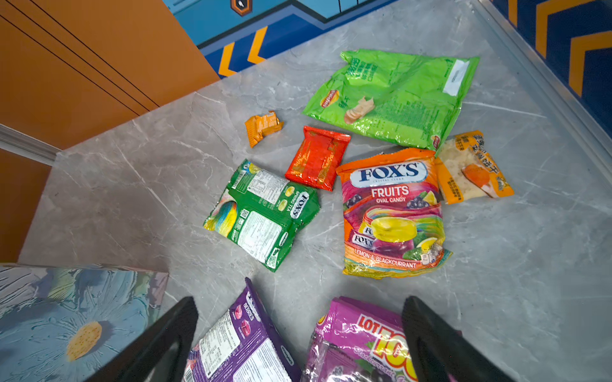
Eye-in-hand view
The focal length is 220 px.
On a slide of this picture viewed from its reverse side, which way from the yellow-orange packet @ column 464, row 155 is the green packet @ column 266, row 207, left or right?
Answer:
right
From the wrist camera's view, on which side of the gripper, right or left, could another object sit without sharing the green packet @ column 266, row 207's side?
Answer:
right
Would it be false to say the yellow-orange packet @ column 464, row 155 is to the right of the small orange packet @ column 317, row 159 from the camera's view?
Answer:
no
